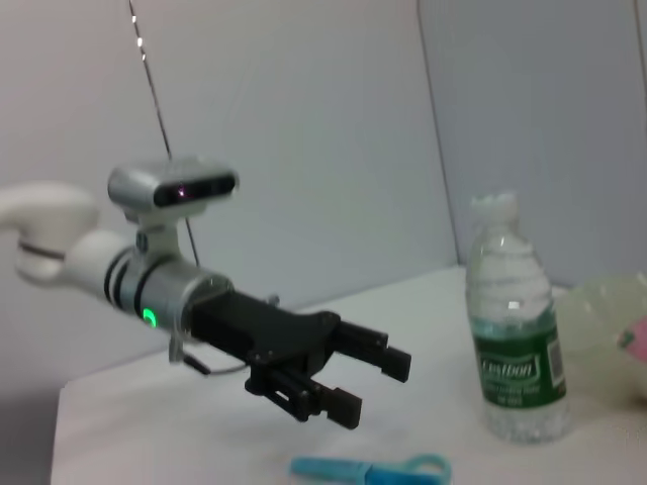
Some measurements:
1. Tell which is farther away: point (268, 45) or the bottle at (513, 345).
The more distant is point (268, 45).
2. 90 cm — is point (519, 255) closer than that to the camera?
Yes.
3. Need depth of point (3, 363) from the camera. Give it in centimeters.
Close to 76.8 cm.
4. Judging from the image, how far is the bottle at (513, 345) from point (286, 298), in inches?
About 20.2 in.
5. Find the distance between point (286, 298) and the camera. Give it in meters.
Point (286, 298) sits about 0.893 m away.
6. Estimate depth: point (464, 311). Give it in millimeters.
Approximately 746 mm.
